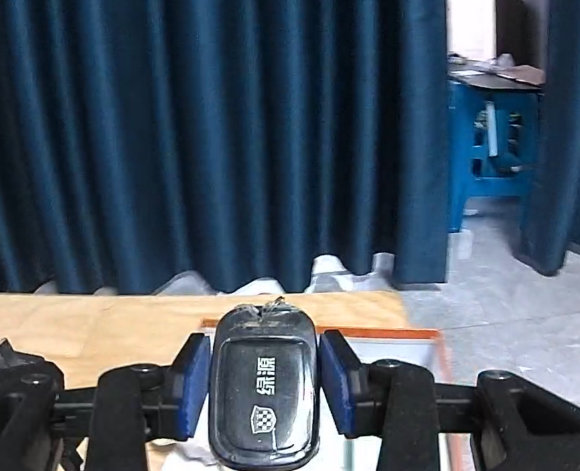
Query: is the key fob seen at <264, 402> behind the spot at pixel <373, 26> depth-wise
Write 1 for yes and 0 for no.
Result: 0
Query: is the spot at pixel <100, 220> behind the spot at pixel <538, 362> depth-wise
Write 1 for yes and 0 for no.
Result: 1
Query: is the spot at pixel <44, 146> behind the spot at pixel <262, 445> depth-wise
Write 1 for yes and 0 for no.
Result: 1
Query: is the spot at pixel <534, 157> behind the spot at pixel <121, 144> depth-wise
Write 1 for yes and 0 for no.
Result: 1
